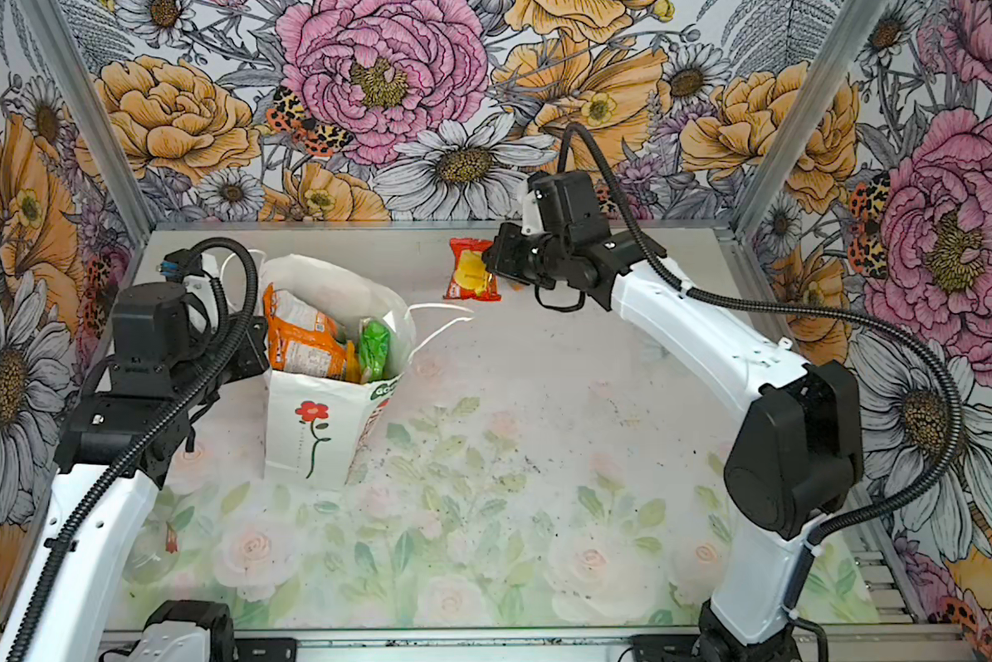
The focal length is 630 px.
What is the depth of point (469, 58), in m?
1.00
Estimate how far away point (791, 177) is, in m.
1.13
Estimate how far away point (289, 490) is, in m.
0.90
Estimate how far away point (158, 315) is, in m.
0.53
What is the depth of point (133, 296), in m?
0.54
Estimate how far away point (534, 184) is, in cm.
71.2
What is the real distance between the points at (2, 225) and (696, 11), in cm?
104.0
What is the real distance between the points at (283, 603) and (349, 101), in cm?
75.9
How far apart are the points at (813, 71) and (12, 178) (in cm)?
122.5
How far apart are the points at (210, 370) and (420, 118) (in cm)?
70.4
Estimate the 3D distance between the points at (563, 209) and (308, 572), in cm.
56.6
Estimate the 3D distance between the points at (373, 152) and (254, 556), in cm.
68.3
